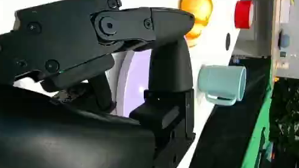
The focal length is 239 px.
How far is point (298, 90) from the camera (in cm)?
372.1
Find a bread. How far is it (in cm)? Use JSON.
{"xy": [198, 9], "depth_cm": 41.1}
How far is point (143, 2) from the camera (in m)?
0.320
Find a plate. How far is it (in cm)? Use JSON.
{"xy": [137, 79], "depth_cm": 32.3}
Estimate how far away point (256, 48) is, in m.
2.151
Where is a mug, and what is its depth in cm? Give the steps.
Pixel: (221, 84)
Opposite edges: (197, 84), (245, 86)
Size in the image = √((245 − 197)² + (86 − 84)²) = 48 px
Actual size ≈ 11.4 cm
Depth = focal length × actual size / size in the image = 239 × 11.4 / 48 = 56.8 cm
